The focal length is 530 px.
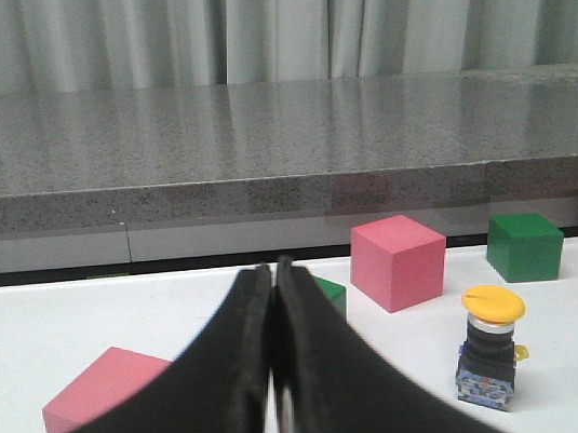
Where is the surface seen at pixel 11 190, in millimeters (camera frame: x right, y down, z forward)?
(-273, -26, 516)

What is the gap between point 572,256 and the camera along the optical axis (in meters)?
0.56

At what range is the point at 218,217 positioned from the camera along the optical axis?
0.54 metres

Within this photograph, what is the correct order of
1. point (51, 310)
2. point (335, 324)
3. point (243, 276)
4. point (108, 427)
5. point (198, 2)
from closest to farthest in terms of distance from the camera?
point (108, 427), point (335, 324), point (243, 276), point (51, 310), point (198, 2)

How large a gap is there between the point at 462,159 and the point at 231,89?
1.952ft

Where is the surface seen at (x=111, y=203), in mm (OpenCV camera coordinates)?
(-175, -13, 518)

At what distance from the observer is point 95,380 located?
1.059ft

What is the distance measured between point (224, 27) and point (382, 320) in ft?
2.64

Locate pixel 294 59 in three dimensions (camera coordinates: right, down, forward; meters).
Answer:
(0.012, -0.332, 1.105)

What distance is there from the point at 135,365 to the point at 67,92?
2.926 feet

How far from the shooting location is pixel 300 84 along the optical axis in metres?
1.06

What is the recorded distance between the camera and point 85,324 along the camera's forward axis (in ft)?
1.57

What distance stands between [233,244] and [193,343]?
47.8 cm

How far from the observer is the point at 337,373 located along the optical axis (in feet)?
0.25

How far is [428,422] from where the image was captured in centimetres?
6.4

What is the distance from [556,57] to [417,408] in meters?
1.33

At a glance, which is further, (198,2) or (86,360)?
(198,2)

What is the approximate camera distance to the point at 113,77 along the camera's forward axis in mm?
1113

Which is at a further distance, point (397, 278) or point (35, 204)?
point (35, 204)

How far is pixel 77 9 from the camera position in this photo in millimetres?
1031

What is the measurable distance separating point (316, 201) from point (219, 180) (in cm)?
10.1

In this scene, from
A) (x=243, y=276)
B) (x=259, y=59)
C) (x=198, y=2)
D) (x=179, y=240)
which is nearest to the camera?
(x=243, y=276)

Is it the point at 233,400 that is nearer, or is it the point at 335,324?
the point at 233,400
